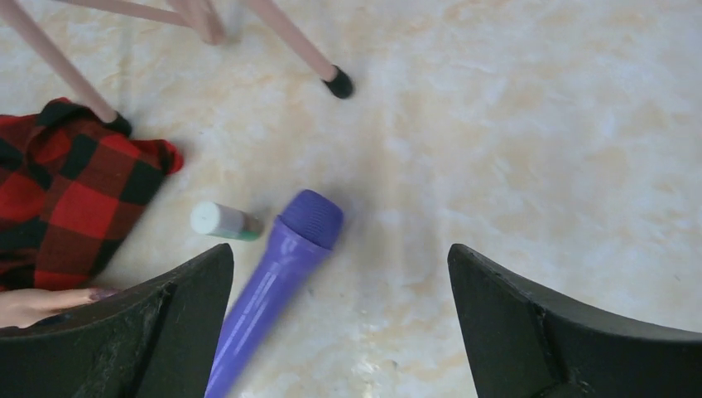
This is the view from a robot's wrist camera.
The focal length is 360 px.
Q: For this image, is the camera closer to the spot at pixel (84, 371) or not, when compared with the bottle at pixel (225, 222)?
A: Yes
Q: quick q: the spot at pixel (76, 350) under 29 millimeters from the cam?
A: No
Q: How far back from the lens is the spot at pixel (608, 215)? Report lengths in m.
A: 0.247
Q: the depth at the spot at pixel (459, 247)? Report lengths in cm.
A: 14.1
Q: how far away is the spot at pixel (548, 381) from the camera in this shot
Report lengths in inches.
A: 3.0
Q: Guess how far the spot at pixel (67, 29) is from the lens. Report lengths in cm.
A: 40.3
